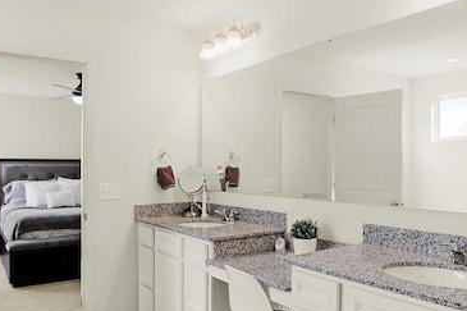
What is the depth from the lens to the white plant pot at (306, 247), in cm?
237.3
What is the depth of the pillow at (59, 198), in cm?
583.2
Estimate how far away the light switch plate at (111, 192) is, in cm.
319.3
